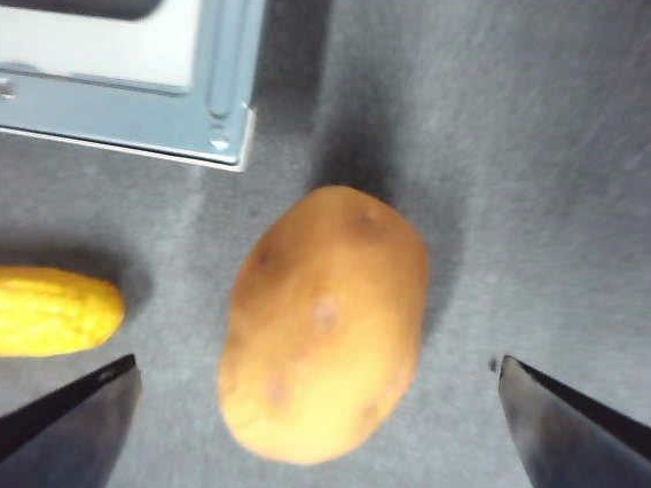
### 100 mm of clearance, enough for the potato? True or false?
true

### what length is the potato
Somewhere around 91 mm.

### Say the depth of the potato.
Approximately 155 mm.

